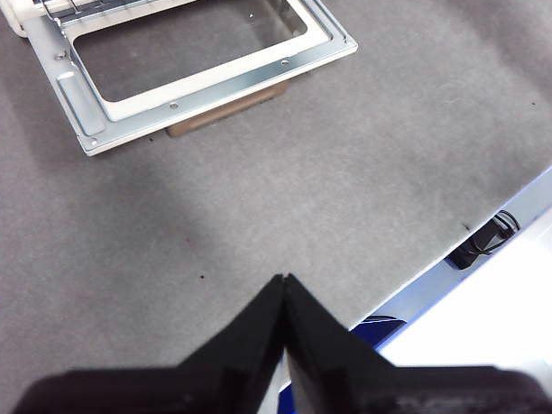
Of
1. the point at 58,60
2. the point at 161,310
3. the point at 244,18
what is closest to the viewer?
the point at 161,310

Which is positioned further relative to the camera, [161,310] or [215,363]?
[161,310]

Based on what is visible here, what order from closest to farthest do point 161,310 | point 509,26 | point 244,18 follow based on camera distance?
1. point 161,310
2. point 244,18
3. point 509,26

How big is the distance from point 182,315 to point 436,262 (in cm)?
24.1

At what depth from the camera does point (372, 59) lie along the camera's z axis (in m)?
0.484

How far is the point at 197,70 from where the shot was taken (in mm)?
443

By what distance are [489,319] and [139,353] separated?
31.5 cm

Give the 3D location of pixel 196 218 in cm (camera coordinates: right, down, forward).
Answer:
(-7.4, 1.1, 38.1)

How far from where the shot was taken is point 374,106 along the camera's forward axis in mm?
458

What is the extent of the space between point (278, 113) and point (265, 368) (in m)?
0.373

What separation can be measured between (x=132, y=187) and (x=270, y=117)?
0.157 meters

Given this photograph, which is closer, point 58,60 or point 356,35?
point 58,60

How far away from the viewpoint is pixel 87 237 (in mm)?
361

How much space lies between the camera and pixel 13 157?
0.380 m

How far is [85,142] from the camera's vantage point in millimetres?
343

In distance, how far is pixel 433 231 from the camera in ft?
1.341

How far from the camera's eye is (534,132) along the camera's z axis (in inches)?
18.76

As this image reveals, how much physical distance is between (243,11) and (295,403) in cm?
47.3

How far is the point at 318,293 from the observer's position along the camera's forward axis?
370 mm

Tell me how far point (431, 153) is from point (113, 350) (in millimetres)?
364

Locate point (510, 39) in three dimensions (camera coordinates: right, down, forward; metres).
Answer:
(0.307, -0.219, 0.530)

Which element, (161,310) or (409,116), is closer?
(161,310)

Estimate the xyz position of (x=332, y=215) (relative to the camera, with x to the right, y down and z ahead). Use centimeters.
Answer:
(5.5, 0.8, 40.1)
